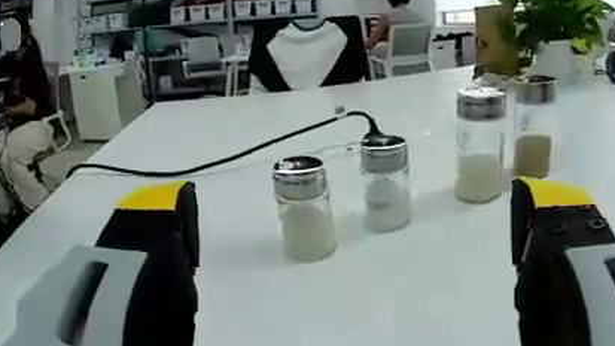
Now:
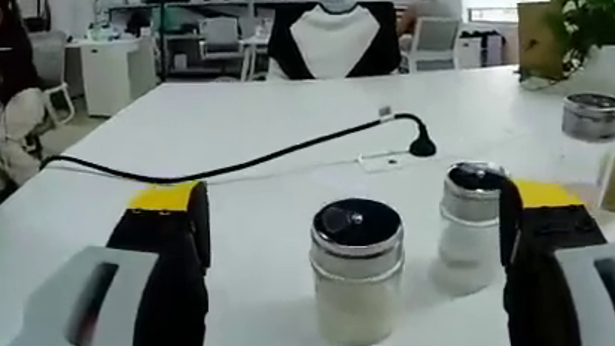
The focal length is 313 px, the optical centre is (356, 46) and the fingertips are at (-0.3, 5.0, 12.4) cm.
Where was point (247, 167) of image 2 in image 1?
[237, 159]
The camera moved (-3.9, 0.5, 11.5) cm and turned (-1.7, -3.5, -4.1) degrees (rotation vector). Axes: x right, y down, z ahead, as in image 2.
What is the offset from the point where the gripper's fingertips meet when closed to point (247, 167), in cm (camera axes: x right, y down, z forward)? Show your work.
Match in image 1: (237, 159)
Lens distortion: large, but it has little effect on this depth
Without the rotation = (237, 159) rotated by (1.7, 3.5, 4.1) degrees = (252, 139)
Parallax in y = 139 - 167 = -28 px
Pixels from centre = 139 - 46 = 93 px
Depth = (focal length * move down - pixels from centre * move ahead) / parallax = (313 * 0.5 - 93 * 11.5) / (-28) = (156.5 - 1069.5) / (-28) = -913 / (-28) = 32.6 cm
Right of the camera ~ -12.5 cm
Down from the camera ~ 14.0 cm
Offset = (right, down, depth) - fingertips = (-12.5, 14.0, 32.6) - (-0.3, 5.0, 12.4) = (-12.2, 9.0, 20.2) cm
Between the fingers? no
